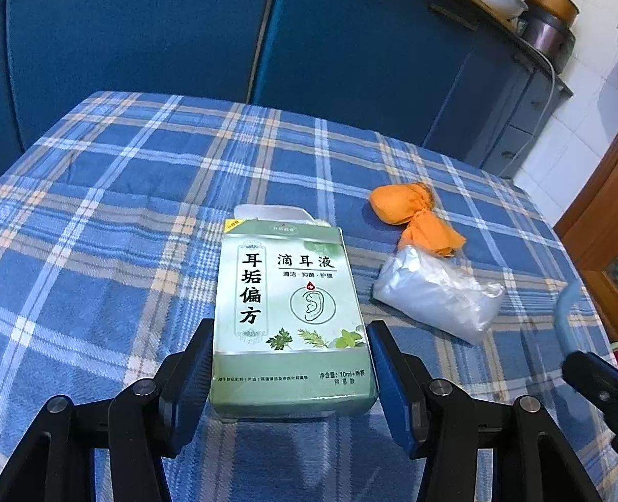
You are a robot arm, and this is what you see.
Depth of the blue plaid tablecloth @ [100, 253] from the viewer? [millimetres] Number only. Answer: 140
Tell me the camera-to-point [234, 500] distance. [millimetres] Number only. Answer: 88
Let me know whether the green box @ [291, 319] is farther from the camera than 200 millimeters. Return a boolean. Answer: false
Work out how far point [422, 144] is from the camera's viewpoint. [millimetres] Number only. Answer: 734
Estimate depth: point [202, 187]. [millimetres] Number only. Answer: 194
